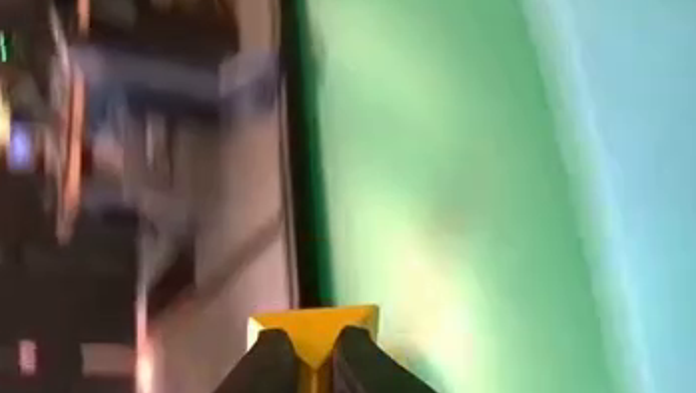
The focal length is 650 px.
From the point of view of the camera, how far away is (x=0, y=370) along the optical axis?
2864 mm

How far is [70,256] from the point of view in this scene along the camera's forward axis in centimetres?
323.9

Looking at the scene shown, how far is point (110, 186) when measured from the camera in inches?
137.43

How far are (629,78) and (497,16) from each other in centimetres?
15.6

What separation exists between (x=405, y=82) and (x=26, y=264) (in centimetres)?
324.0

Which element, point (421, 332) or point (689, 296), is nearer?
point (689, 296)

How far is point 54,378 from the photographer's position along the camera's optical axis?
2969 millimetres

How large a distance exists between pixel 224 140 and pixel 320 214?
3.361m

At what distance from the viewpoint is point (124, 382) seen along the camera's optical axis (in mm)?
3112

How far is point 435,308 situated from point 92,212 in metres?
3.384

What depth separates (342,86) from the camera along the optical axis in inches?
17.49

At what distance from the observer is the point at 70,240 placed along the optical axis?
3271 mm

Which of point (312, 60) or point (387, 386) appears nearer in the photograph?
point (387, 386)

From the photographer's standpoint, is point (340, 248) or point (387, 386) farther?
point (340, 248)

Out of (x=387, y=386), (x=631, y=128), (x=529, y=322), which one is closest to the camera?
(x=387, y=386)

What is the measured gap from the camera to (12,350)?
9.611 ft

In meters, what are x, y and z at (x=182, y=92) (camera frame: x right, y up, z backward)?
(-0.494, 0.308, -1.902)

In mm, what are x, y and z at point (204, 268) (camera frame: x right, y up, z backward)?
(-846, -420, -3709)

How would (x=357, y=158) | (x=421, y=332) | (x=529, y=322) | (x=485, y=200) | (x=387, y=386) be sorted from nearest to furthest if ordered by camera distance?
(x=387, y=386)
(x=529, y=322)
(x=485, y=200)
(x=421, y=332)
(x=357, y=158)

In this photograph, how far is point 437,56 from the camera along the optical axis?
34.9 centimetres

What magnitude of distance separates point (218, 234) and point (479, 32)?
3.414m

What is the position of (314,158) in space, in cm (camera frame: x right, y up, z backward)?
(-2.6, 2.7, -47.1)

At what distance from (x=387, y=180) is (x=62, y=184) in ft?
11.055
